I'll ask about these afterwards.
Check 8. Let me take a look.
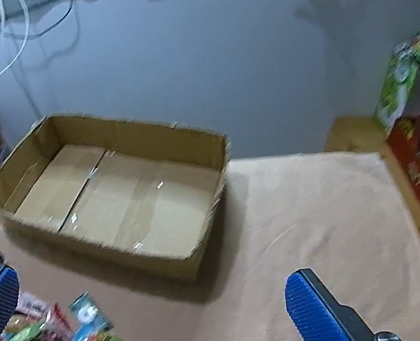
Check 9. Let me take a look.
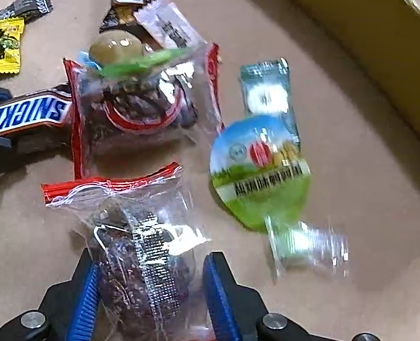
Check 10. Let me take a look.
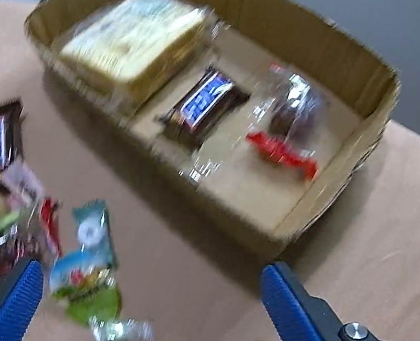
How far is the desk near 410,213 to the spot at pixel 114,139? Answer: Roughly 24.4 centimeters
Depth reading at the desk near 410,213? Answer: Roughly 22.6 centimeters
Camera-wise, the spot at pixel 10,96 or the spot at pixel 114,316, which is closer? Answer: The spot at pixel 114,316
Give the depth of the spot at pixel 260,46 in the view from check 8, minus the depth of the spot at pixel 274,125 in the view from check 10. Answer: 50.0 centimeters
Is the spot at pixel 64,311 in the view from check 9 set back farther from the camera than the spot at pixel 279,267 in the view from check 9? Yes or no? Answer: No
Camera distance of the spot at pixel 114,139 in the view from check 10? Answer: Roughly 23.7 centimeters
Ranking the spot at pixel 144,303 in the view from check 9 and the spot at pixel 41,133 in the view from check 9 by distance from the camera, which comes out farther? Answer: The spot at pixel 41,133 in the view from check 9
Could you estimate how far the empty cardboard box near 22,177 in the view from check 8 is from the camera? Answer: Roughly 37.3 centimeters
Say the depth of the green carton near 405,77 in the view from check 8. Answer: Roughly 71.3 centimeters
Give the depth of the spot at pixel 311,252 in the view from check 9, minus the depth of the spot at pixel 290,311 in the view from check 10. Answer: 4.6 centimeters
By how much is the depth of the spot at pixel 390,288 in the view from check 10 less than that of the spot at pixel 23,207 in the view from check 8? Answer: 16.7 centimeters
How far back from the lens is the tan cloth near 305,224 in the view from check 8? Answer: Roughly 36.3 centimeters
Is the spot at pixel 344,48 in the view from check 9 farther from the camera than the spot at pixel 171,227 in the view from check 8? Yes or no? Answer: No
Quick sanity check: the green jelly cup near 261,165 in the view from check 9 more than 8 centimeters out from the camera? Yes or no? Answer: Yes
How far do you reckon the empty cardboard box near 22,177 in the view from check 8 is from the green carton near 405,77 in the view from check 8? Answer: Roughly 87.4 centimeters
